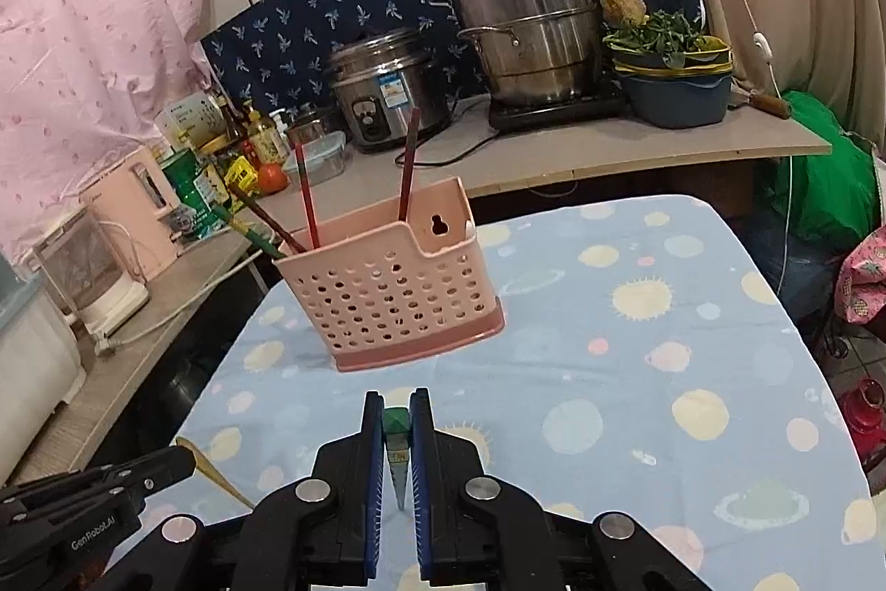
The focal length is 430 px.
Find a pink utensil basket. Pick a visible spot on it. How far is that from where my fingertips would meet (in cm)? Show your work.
Where the fingertips would meet: at (402, 418), depth ≈ 12.9 cm
Pink utensil basket: at (389, 291), depth ≈ 39.7 cm
Ahead = object depth − fingertip depth = 39.7 − 12.9 = 26.8 cm
Right of the fingertips ≈ -0.9 cm
Down from the fingertips ≈ -4.3 cm
Total distance = √(ahead² + right² + down²) = √(26.8² + (-0.9)² + (-4.3)²) = 27.2 cm
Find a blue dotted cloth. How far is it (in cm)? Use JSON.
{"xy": [645, 379], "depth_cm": 30.6}
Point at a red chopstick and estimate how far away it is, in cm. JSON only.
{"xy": [404, 200], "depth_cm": 39.8}
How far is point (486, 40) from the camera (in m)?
0.70
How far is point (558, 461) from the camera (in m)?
0.28
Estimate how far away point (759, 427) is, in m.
0.22
